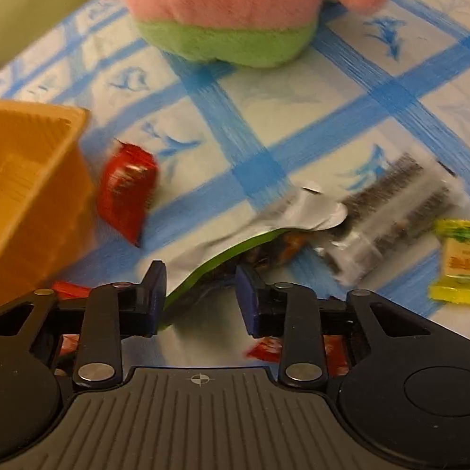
### Measure the width of the red snack packet @ x=130, y=172 from the image.
3.4 cm, roughly.

### Length of the red snack packet @ x=130, y=172?
I'd say 5.4 cm.

### How far from the camera would you say the red snack packet @ x=130, y=172 is?
21.6 cm or so.

